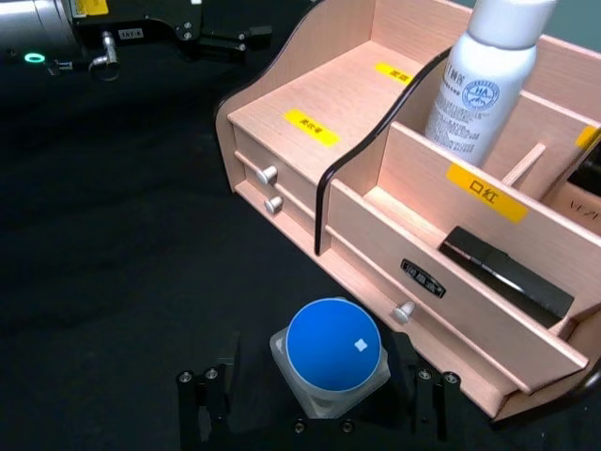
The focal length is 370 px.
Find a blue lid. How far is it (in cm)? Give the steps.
Location: (332, 337)
Opposite edges: (285, 344), (380, 344)
Size in the image = 380 - 285 = 95 px
True size ~ 5.3 cm
Depth = focal length * true size / size in the image = 370 * 5.3 / 95 = 20.6 cm
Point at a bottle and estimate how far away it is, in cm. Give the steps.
Location: (493, 55)
Opposite edges: (450, 52), (522, 85)
Size in the image = sqrt((522 - 450)**2 + (85 - 52)**2) = 79 px
True size ~ 4.2 cm
Depth = focal length * true size / size in the image = 370 * 4.2 / 79 = 19.7 cm
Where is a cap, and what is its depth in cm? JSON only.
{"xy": [503, 23], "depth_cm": 17.7}
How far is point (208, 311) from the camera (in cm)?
28.0
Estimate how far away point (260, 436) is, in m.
0.10
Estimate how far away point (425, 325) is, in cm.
25.8
